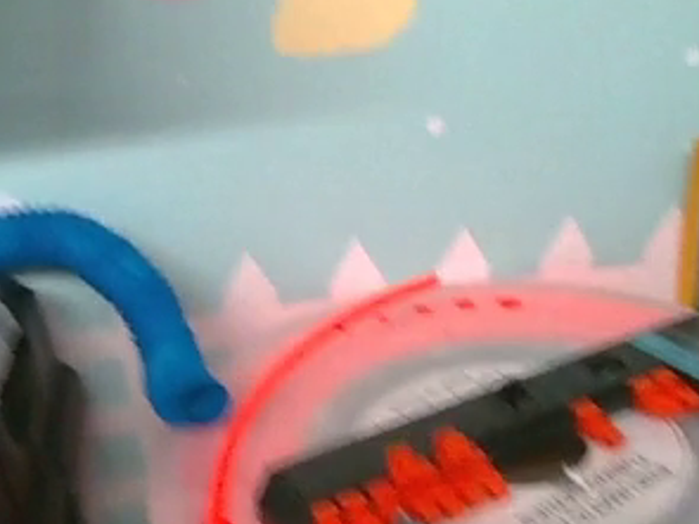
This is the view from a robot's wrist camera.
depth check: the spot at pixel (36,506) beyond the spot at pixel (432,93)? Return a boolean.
False
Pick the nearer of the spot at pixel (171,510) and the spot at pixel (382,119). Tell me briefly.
That would be the spot at pixel (171,510).
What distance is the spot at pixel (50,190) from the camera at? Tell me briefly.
Close to 46.1 centimeters.
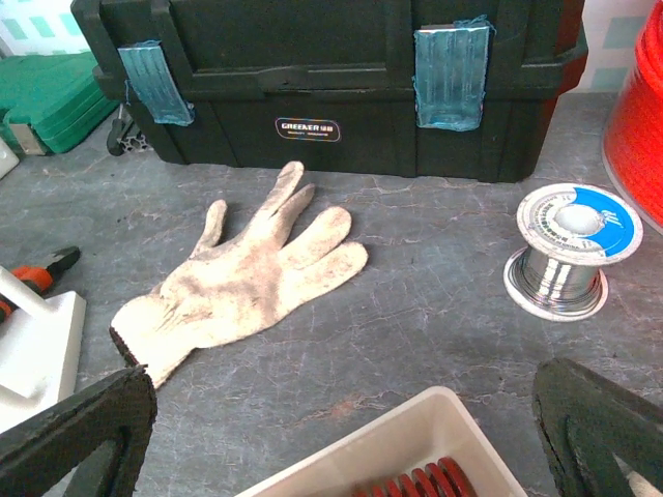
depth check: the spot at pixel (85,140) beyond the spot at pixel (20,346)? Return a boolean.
True
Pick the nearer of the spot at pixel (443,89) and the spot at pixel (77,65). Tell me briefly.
That would be the spot at pixel (443,89).
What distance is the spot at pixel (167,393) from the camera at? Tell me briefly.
Close to 26.9 centimeters.
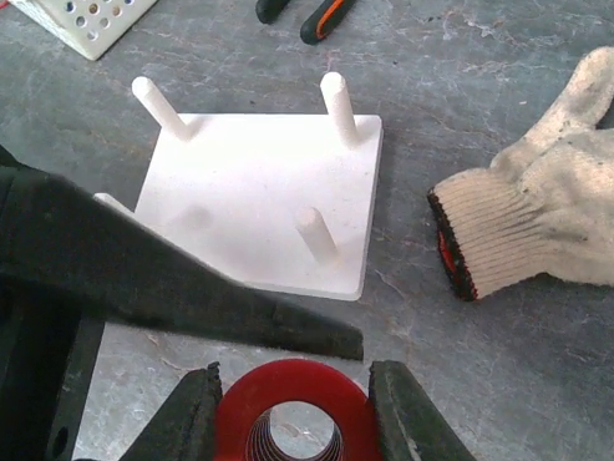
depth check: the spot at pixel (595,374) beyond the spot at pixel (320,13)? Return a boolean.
False
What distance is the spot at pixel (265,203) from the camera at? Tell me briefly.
Close to 30.5 centimeters.
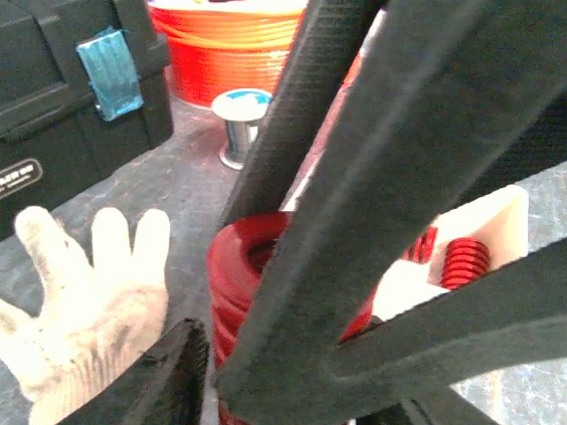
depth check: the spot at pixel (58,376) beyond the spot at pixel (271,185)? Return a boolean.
True
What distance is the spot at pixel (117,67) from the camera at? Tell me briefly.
Close to 35.9 centimeters.
